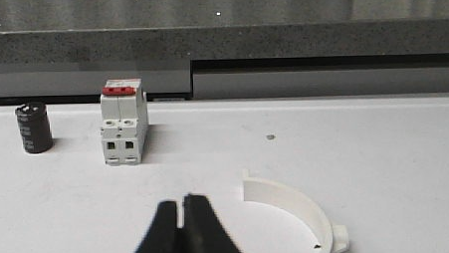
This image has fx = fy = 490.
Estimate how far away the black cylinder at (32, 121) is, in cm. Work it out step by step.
True size ≈ 5.2 cm
Edges: (28, 102), (40, 152)
Size in pixels = √((40 − 28)² + (152 − 102)²) = 51 px
Depth = focal length × true size / size in pixels = 490 × 5.2 / 51 = 50.0 cm
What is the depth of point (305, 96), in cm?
59.0
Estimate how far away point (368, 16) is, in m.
0.540
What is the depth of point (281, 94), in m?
0.591
